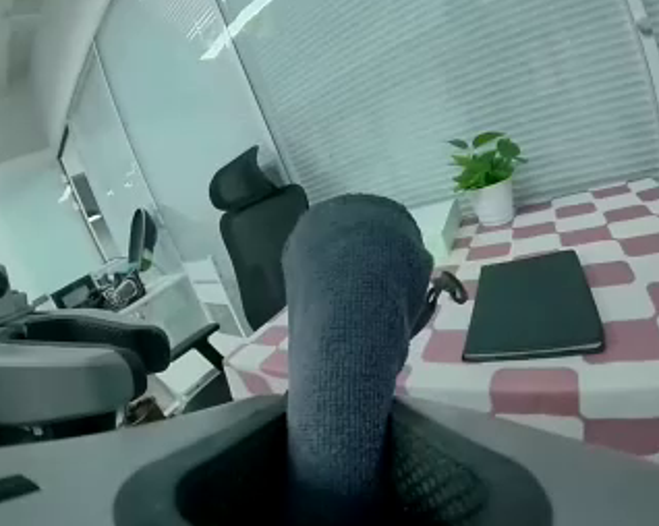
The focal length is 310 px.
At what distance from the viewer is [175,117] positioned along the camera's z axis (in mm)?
1288

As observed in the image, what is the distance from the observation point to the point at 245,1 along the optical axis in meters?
0.851

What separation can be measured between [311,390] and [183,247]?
1.881 meters

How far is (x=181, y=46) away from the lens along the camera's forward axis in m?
1.073

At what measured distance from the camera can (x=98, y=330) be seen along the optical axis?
149 millimetres

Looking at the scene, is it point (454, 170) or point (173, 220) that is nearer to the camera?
point (454, 170)

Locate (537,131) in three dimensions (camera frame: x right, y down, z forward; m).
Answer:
(0.506, -0.311, 0.632)

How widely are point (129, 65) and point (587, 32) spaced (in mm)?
1945

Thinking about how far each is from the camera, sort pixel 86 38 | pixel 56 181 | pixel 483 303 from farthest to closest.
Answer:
1. pixel 56 181
2. pixel 86 38
3. pixel 483 303

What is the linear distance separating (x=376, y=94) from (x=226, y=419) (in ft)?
2.965

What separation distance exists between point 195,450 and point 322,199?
105.5 centimetres

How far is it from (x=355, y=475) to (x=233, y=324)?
4.912 ft

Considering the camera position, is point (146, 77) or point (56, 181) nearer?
point (146, 77)

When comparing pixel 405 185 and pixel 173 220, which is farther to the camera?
pixel 173 220

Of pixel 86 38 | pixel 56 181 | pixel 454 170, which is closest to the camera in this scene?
pixel 454 170

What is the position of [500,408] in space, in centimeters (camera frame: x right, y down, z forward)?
(17.0, 14.9, 27.9)

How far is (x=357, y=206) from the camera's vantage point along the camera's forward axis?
0.110 m

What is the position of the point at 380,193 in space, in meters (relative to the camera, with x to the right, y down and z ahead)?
(0.159, -0.217, 0.952)

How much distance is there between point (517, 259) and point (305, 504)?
490 millimetres

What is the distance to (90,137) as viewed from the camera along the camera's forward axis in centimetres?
195.0

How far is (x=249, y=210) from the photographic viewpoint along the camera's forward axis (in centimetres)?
112.8

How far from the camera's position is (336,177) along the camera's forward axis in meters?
1.008

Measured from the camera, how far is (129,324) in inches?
5.88
